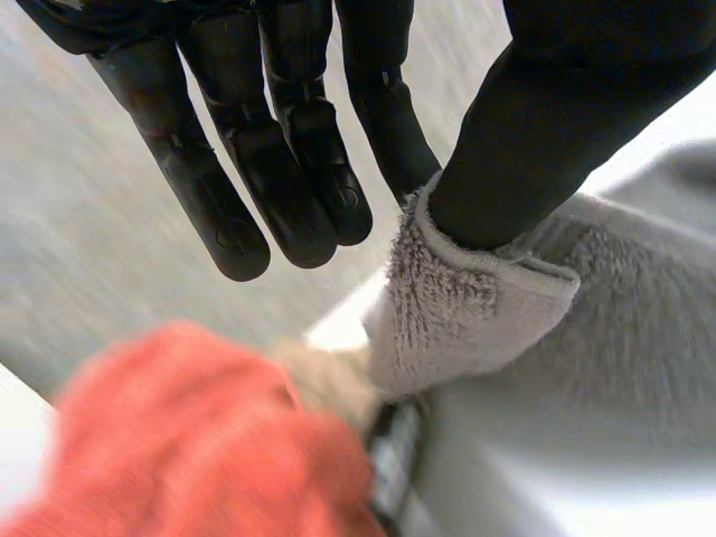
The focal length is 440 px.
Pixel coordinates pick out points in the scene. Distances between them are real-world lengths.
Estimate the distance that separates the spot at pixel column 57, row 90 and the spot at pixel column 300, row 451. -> ~50.5 cm.
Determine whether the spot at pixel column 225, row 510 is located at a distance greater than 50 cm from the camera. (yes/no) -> No.
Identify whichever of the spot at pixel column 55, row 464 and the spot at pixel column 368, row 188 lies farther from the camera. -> The spot at pixel column 368, row 188.
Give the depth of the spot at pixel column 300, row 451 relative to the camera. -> ~20.4 cm.
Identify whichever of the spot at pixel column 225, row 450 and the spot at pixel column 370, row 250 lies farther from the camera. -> The spot at pixel column 370, row 250.
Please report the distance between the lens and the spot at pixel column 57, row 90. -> ~48.3 cm.
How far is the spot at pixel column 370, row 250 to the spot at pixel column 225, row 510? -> ~46.5 cm.
